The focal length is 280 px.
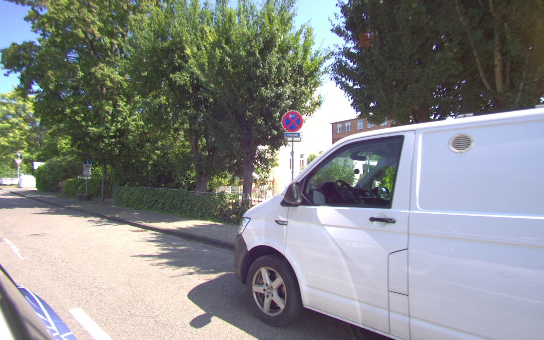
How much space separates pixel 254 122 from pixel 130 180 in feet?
32.5

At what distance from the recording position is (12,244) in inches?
321

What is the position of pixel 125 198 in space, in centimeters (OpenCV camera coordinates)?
(-760, 150, 1505)

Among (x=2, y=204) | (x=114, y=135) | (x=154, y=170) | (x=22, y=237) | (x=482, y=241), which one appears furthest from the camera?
(x=2, y=204)

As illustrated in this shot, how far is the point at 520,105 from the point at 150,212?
42.0 ft

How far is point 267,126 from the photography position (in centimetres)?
1072

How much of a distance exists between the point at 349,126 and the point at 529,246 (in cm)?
6407

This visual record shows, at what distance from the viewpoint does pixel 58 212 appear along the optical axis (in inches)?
691

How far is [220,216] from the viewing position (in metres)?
9.57

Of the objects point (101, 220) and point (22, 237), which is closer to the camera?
point (22, 237)

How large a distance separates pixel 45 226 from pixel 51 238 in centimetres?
351

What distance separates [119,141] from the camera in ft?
53.9

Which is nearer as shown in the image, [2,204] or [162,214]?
[162,214]

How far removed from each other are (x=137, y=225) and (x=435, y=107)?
11.1m

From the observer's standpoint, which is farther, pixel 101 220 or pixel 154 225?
pixel 101 220

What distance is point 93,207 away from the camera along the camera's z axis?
1841 cm

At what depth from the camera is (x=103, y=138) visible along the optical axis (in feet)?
45.3

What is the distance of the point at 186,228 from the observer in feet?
34.7

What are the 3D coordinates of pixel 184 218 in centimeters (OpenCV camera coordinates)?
(-323, 188, 1098)

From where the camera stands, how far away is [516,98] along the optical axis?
189 inches

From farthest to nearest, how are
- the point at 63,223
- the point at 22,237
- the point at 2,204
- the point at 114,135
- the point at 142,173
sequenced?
1. the point at 2,204
2. the point at 142,173
3. the point at 114,135
4. the point at 63,223
5. the point at 22,237

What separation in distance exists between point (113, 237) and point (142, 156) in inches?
275

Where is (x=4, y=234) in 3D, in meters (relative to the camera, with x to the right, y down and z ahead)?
(-9.27, 2.22, 9.95)
